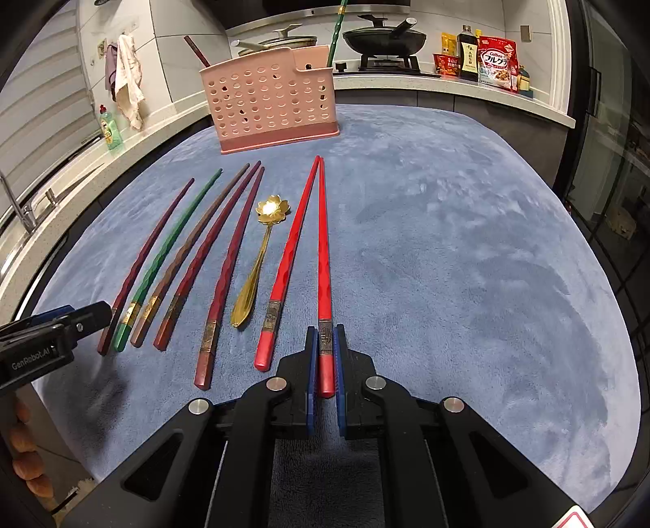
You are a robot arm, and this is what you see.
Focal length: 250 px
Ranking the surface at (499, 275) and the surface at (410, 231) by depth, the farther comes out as the surface at (410, 231).
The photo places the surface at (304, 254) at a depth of 16.7 centimetres.
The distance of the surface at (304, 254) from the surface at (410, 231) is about 7.6 centimetres.
